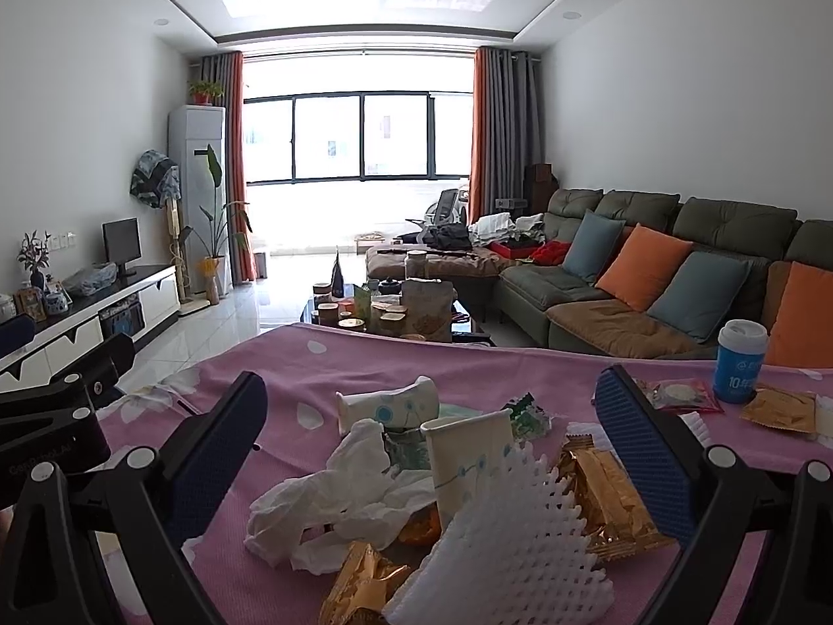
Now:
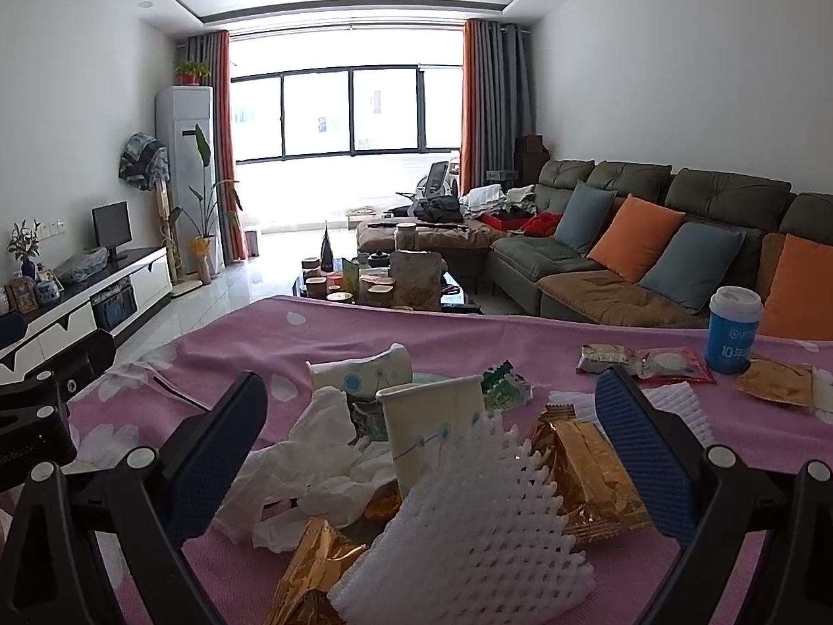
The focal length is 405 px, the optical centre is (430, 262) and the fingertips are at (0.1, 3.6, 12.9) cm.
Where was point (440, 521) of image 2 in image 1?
[482, 542]
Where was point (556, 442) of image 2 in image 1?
[577, 469]
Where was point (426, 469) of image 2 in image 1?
[467, 497]
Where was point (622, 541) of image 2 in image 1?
[638, 560]
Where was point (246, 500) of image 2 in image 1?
[287, 526]
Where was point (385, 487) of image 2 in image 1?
[419, 512]
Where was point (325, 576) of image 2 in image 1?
[372, 595]
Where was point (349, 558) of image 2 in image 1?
[394, 578]
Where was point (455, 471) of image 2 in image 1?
[493, 498]
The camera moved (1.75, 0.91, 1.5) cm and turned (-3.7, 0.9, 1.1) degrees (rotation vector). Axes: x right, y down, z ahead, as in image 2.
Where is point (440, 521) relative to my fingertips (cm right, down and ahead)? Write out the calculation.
Same point in image 1: (482, 542)
Lens distortion: too large to triangulate
Estimated depth ~ 13.0 cm
Right of the camera ~ 0.4 cm
Down from the camera ~ 9.8 cm
Offset = (right, down, depth) - fingertips = (0.4, 9.8, 13.0) - (0.1, 3.6, 12.9) = (0.3, 6.2, 0.1) cm
Is that point where the fingertips would close? no
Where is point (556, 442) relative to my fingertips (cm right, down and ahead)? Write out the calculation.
Same point in image 1: (577, 469)
Lens distortion: too large to triangulate
Estimated depth ~ 21.3 cm
Right of the camera ~ 7.4 cm
Down from the camera ~ 10.6 cm
Offset = (right, down, depth) - fingertips = (7.4, 10.6, 21.3) - (0.1, 3.6, 12.9) = (7.3, 7.0, 8.4) cm
Is that point where the fingertips would close? no
